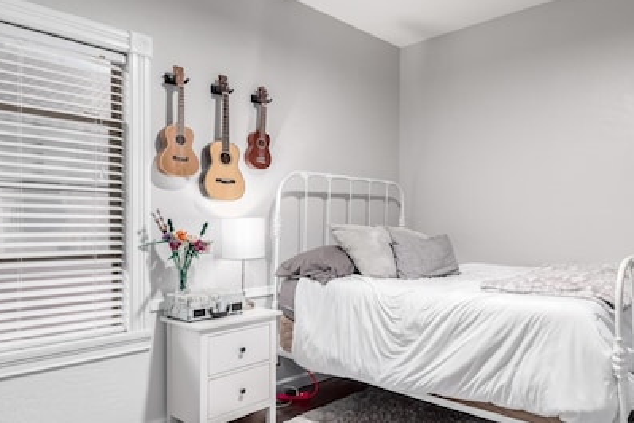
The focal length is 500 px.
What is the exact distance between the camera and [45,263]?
8.08 feet

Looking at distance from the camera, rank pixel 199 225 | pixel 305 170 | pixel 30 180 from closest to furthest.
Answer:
pixel 30 180 < pixel 199 225 < pixel 305 170

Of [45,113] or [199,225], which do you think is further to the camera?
[199,225]

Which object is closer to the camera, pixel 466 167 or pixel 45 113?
pixel 45 113

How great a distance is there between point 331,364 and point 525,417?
1088 mm

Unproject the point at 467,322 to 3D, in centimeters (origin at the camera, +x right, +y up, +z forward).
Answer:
(65, -48, 209)

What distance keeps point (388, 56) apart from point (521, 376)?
303 centimetres

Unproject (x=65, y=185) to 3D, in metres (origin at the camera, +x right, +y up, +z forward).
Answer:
(-1.15, 0.12, 2.53)

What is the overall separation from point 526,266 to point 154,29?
273cm

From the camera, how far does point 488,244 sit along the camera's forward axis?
3612mm

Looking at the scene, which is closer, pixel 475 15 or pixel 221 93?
pixel 221 93

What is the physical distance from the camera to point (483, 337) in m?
2.01

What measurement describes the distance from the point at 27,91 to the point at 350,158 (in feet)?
6.82

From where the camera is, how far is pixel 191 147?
288 cm

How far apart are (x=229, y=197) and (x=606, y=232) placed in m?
2.34

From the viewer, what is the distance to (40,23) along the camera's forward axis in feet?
8.00

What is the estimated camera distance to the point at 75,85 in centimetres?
256

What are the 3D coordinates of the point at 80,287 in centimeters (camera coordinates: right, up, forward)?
(-111, -37, 256)

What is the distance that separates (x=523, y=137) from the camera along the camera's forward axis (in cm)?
342

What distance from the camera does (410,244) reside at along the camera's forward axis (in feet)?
10.2

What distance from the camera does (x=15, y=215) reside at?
2380 millimetres

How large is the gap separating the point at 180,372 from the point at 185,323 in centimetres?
27

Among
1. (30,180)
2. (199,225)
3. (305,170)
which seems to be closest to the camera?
(30,180)
